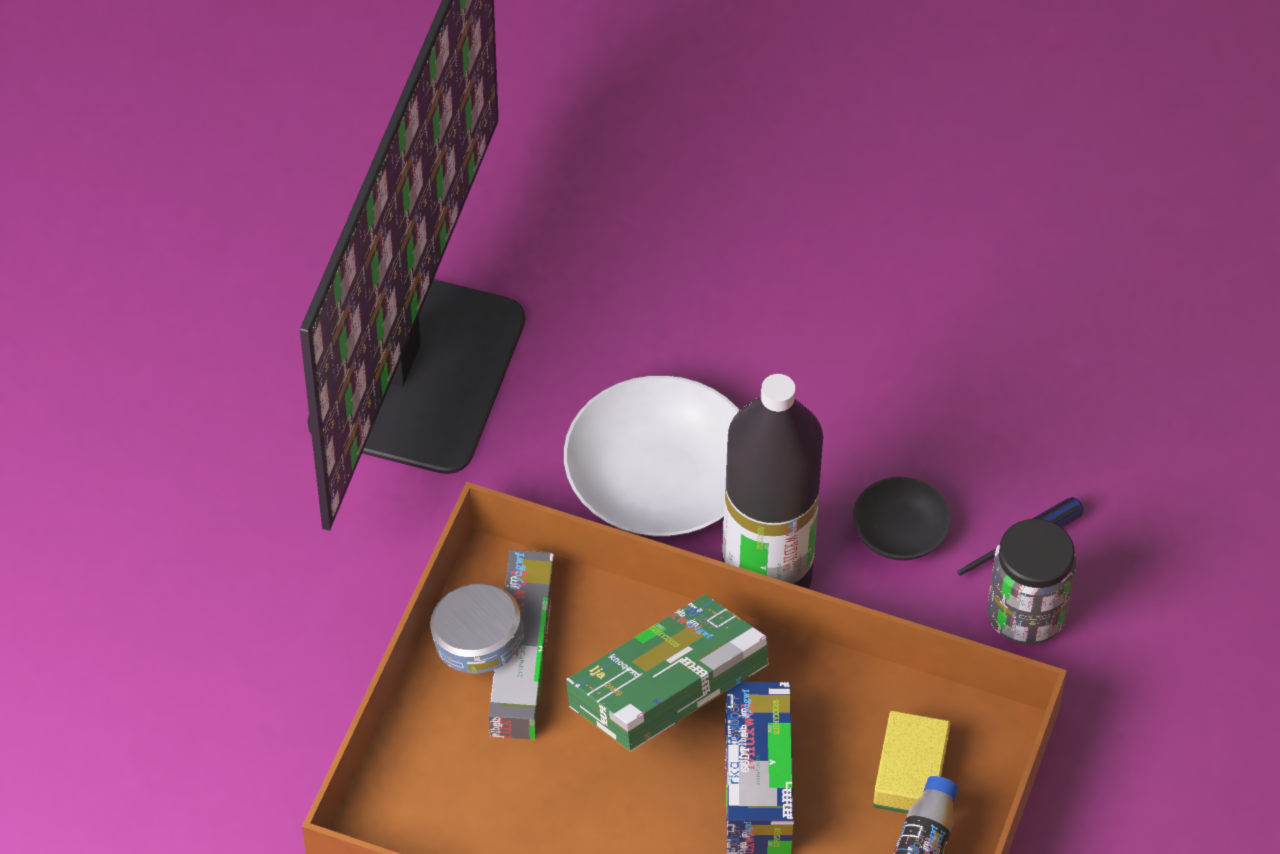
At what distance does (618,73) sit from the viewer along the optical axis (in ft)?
13.412

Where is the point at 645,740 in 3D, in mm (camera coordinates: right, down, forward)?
(5, 286, 3524)

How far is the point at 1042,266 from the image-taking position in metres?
3.946

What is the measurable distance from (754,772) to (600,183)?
75.5 centimetres

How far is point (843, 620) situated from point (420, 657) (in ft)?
1.324

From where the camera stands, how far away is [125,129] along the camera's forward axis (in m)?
4.041

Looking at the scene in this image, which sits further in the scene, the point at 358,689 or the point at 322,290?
the point at 358,689

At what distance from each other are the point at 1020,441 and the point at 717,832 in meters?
0.536

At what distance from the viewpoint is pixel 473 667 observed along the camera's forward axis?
3604 millimetres

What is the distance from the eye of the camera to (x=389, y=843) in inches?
140.20

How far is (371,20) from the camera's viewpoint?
4.127 meters

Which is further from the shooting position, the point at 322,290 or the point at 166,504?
the point at 166,504

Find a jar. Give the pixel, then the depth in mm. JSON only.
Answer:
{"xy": [1031, 581], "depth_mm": 3597}

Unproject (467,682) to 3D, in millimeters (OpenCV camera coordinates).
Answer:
(-163, 242, 3659)

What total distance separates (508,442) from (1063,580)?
0.579 m

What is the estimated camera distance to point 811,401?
384.9cm

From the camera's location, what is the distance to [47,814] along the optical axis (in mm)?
3580

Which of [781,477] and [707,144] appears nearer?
[781,477]
